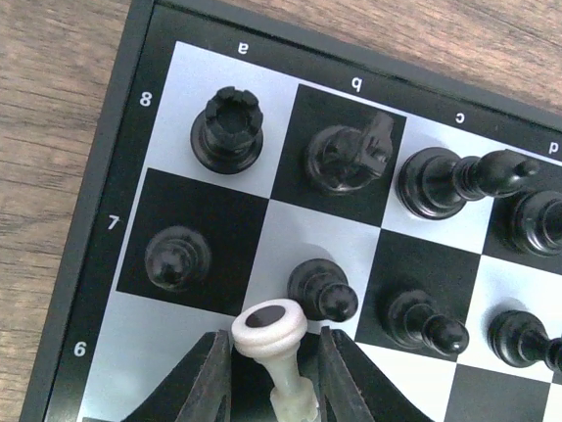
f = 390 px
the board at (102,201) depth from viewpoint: 9.3 cm
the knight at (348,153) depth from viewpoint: 8.0 cm
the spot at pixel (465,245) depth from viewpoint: 11.0 cm
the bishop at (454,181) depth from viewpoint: 8.8 cm
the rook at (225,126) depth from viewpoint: 7.3 cm
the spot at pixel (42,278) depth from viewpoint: 10.5 cm
